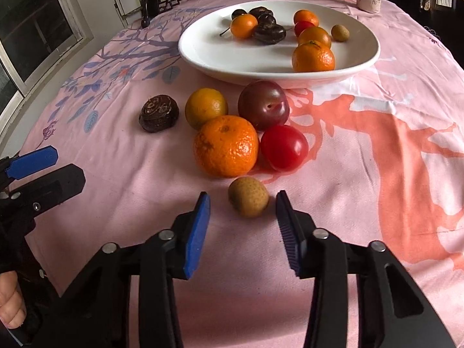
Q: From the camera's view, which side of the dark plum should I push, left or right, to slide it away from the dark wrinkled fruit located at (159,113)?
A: left
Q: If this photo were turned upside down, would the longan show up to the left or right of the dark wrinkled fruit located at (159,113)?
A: left
